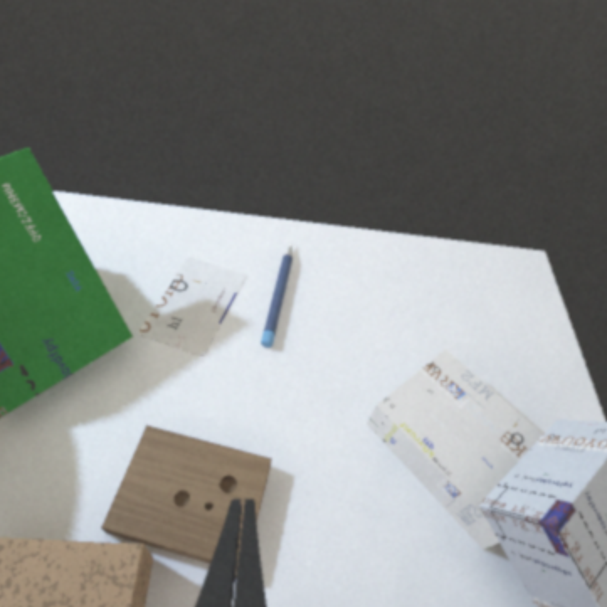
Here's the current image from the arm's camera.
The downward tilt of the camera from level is 52°.
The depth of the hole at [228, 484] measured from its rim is 0.006 m.
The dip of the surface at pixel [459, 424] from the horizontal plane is 0°.
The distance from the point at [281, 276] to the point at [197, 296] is 0.070 m.
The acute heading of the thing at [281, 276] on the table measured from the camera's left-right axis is 81°.
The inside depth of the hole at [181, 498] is 0.005 m.
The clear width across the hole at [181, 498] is 0.009 m.
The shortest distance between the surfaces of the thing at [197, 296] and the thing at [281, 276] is 0.026 m.
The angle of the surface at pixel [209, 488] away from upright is 90°.
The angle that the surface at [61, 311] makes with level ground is 53°.
